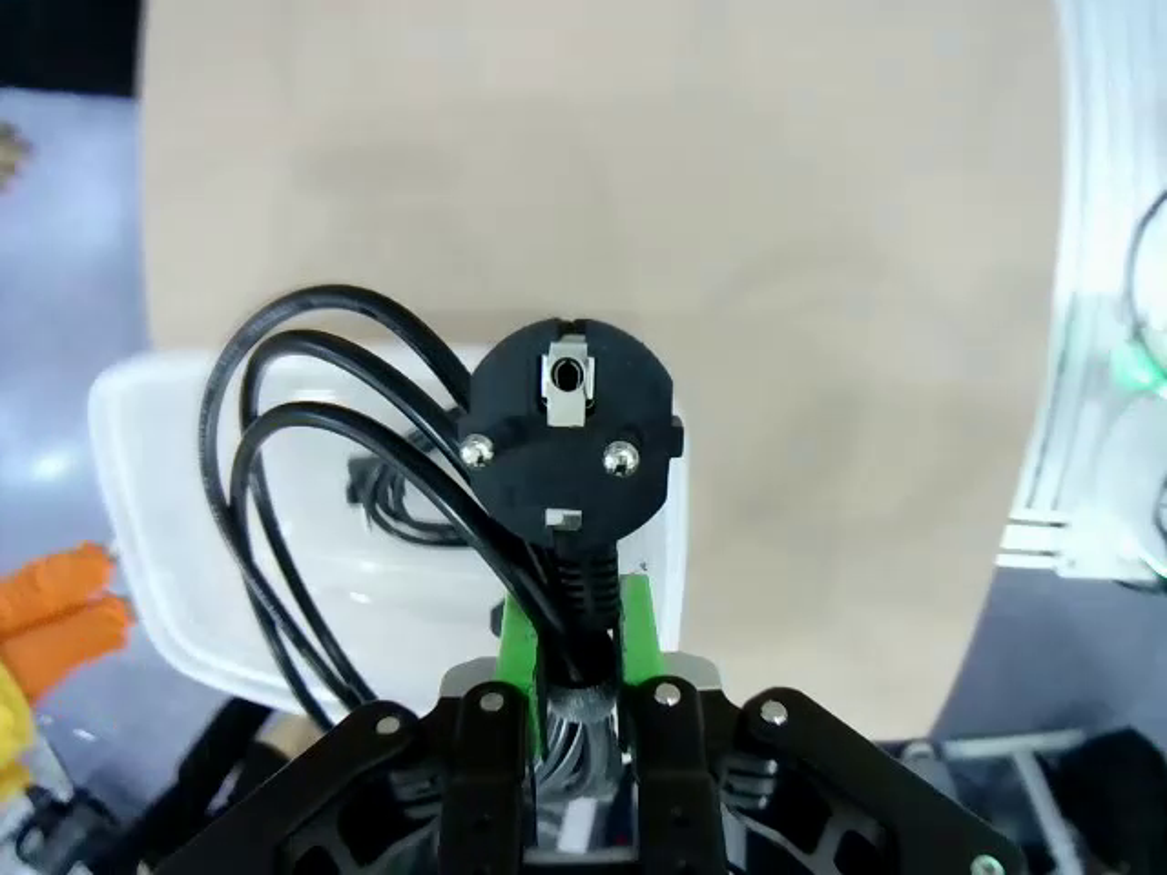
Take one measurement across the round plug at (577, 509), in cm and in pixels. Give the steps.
True span ≈ 3.0 cm
Edge pixels: (467, 477), (639, 527)
Apparent span = sqrt((639 - 467)^2 + (527 - 477)^2) = 179 px
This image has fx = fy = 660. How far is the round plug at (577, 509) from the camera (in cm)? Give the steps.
Distance from the camera = focal length * true span / apparent span = 660 * 3.0 / 179 = 11.1 cm
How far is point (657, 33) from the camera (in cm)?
29.8
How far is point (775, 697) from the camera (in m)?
0.103
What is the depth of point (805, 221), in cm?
32.1
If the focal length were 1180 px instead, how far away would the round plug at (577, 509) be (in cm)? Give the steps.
Distance from the camera = focal length * true span / apparent span = 1180 * 3.0 / 179 = 19.8 cm
